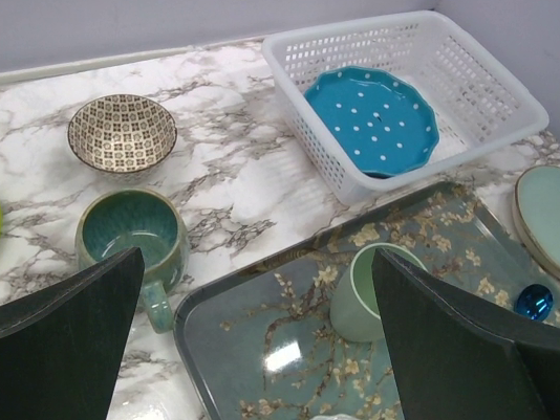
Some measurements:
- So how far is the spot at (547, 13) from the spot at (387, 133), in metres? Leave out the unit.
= 0.412
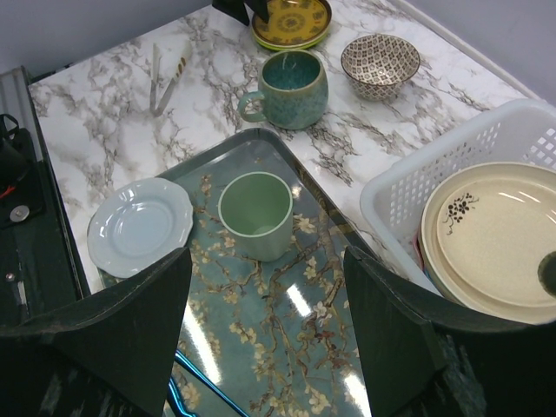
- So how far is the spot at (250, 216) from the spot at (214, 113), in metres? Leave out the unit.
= 0.249
